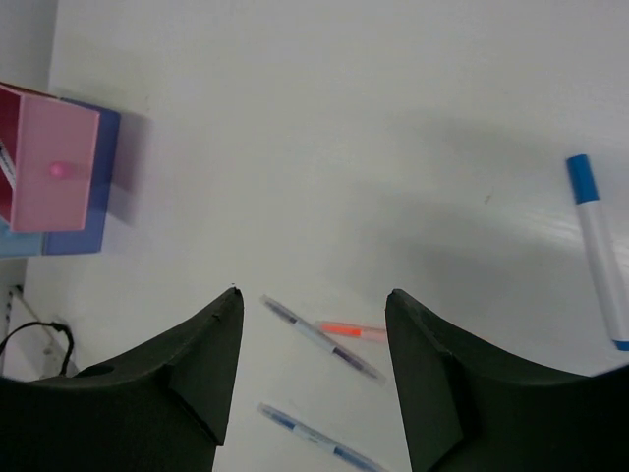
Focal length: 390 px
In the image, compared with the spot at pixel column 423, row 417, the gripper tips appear higher.
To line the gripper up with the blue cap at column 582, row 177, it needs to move 167 millimetres right.
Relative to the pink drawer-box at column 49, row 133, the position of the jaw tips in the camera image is lower.
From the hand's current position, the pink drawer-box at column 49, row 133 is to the left.
